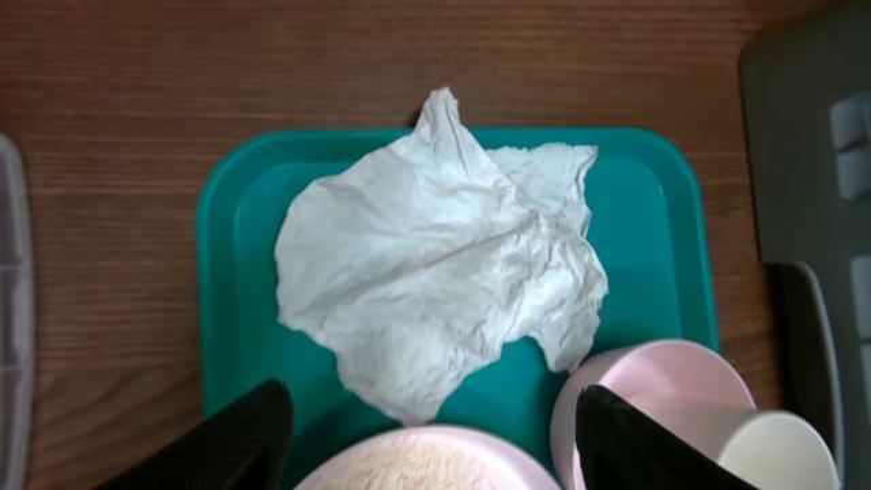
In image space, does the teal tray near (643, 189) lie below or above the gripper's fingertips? above
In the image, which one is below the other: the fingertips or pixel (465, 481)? pixel (465, 481)
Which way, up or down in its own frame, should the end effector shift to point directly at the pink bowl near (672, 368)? down
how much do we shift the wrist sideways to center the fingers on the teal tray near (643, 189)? 13.7 centimetres to the right
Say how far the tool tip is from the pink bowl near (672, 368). 19.8 centimetres
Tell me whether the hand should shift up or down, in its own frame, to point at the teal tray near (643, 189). down
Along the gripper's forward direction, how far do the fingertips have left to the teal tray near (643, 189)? 21.1 centimetres
